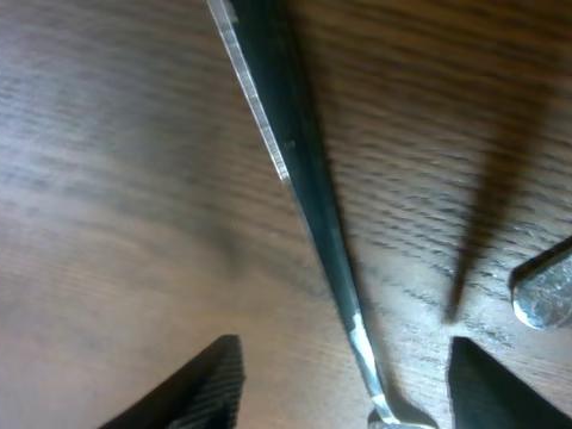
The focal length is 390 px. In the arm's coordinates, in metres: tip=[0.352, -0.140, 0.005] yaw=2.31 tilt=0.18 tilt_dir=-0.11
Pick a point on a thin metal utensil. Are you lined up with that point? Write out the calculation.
Thin metal utensil: at (286, 143)
Going straight down, the gripper lands at: (347, 314)
Error right in the picture ≈ -0.014 m
Error up in the picture ≈ 0.049 m
Picture right, in the arm's axes = (cos(yaw), sin(yaw)) = (cos(2.31), sin(2.31)) = (-0.674, 0.739)
Picture up, in the arm's axes = (-sin(yaw), cos(yaw)) = (-0.739, -0.674)
Move = error right * picture right + error up * picture up = -0.014 * (-0.674, 0.739) + 0.049 * (-0.739, -0.674) = (-0.027, -0.043) m
Target = tip + move = (0.352, -0.140) + (-0.027, -0.043) = (0.325, -0.183) m
Length of the move = sqrt((-0.027)^2 + (-0.043)^2) = 0.051 m
Lined up (within 0.02 m)? 0.051 >= 0.02, so no
